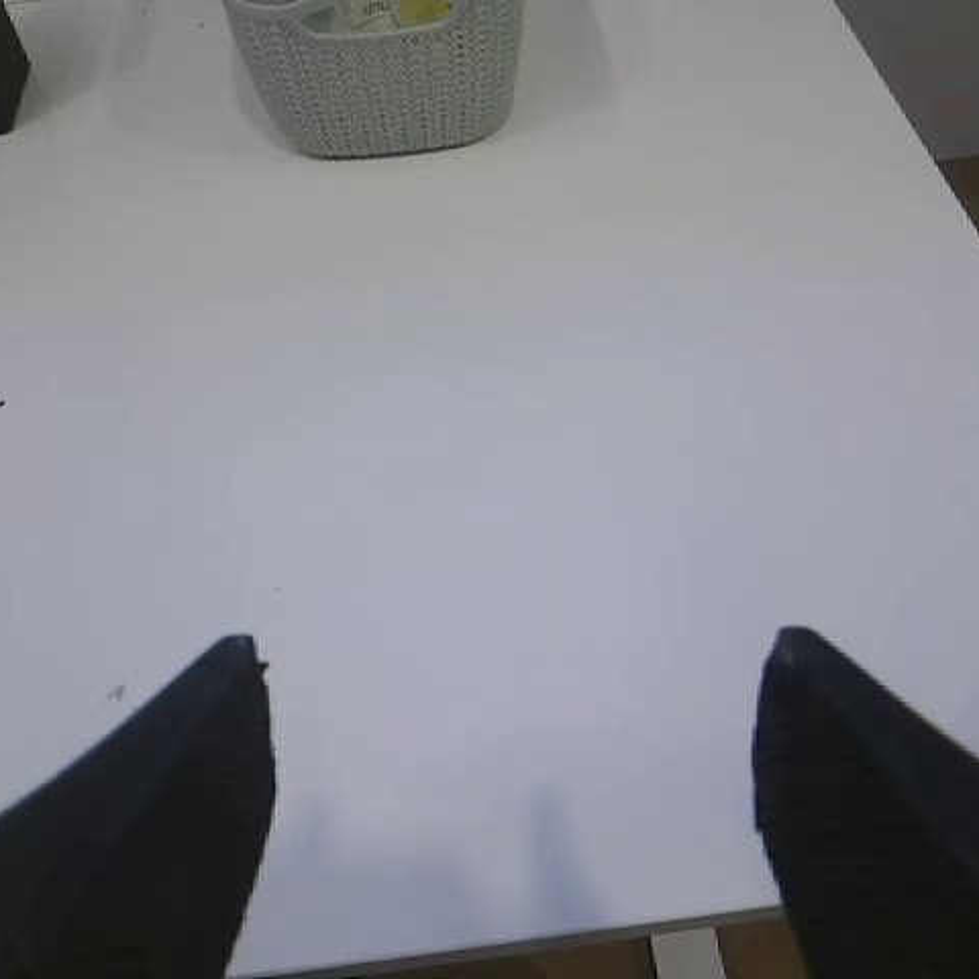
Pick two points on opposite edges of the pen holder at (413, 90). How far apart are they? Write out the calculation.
Physical size: about 13.1 cm
Edges: (253, 78), (514, 78)
Size in pixels = 514 - 253 = 261 px
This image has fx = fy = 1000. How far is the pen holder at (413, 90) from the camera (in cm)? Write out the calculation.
Depth = focal length * physical size / size in pixels = 1000 * 13.1 / 261 = 50.2 cm
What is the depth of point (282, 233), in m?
0.494
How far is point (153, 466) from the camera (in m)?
0.406
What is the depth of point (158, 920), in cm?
8.5
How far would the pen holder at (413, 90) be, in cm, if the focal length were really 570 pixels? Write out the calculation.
Depth = focal length * physical size / size in pixels = 570 * 13.1 / 261 = 28.6 cm
